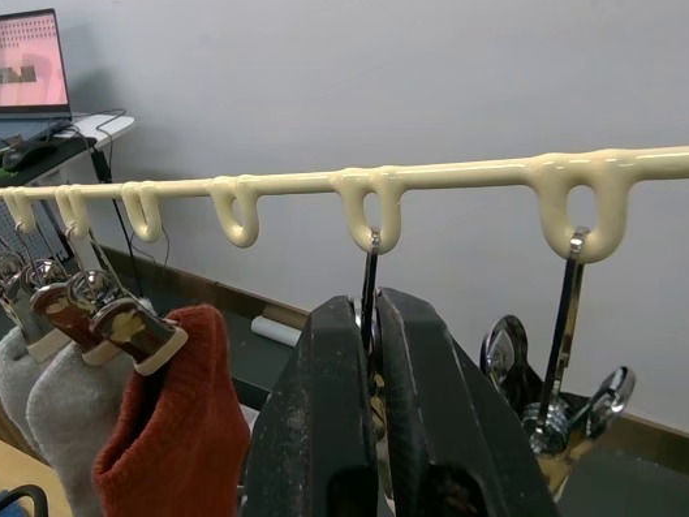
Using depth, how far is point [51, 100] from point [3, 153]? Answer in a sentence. Going straight from point [51, 100] to point [3, 153] covers 22.5 centimeters.
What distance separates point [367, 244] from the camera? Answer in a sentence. Relative to the camera, point [367, 244] sits at a depth of 10.3 centimeters.
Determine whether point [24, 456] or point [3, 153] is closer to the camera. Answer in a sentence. Of point [24, 456] and point [3, 153], the lower depth value goes to point [24, 456].
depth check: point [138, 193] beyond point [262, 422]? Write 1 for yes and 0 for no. 1
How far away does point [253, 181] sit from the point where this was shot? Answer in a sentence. The distance between the camera and point [253, 181] comes out to 11.2 centimeters.
